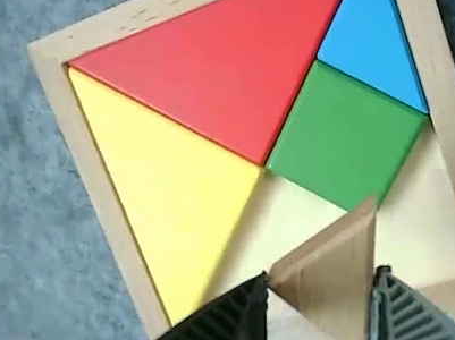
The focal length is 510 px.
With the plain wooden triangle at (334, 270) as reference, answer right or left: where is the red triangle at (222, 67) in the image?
left
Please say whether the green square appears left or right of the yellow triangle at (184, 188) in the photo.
right
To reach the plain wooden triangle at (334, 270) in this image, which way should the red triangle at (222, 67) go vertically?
down
